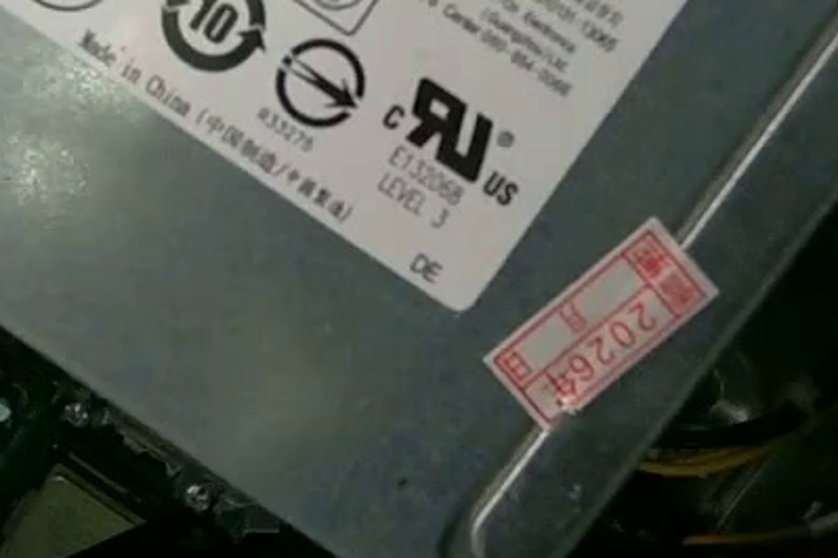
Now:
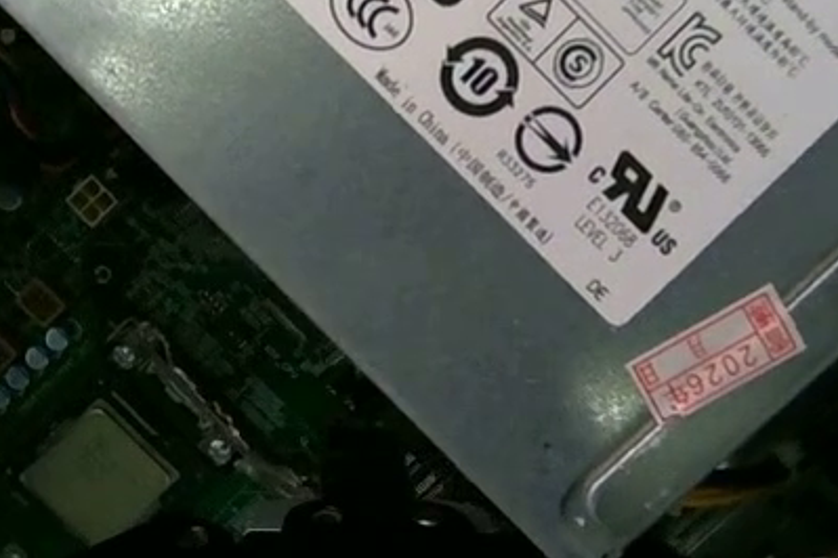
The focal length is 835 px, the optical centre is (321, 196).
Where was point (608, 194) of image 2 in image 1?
[413, 139]
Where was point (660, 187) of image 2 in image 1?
[481, 118]
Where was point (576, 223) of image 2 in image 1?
[380, 185]
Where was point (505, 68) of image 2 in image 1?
[244, 0]
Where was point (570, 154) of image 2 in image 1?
[352, 96]
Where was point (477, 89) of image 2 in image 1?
[214, 35]
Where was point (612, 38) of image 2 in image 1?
out of view
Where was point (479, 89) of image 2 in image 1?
[217, 34]
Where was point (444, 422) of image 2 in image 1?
[264, 475]
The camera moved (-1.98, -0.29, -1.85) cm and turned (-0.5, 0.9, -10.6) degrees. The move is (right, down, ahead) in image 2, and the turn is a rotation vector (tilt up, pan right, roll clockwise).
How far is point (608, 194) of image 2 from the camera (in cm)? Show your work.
In image 1: (413, 139)
Lens distortion: small
Without the rotation = (413, 139) rotated by (0.5, -0.9, 10.6) degrees = (409, 148)
Parallax in x = 409 - 608 = -199 px
Pixels from centre = 409 - 321 = 88 px
Depth = (focal length * move right - pixels from centre * move ahead) / parallax = (835 * (-1.98) - 88 * (-1.85)) / (-199) = (-1653.3 - (-162.8)) / (-199) = -1490.5 / (-199) = 7.5 cm
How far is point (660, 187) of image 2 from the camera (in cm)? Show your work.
In image 1: (481, 118)
Lens distortion: small
Without the rotation = (481, 118) rotated by (0.5, -0.9, 10.6) degrees = (480, 140)
Parallax in x = 480 - 660 = -180 px
Pixels from centre = 480 - 321 = 159 px
Depth = (focal length * move right - pixels from centre * move ahead) / parallax = (835 * (-1.98) - 159 * (-1.85)) / (-180) = (-1653.3 - (-294.15)) / (-180) = -1359.15 / (-180) = 7.6 cm
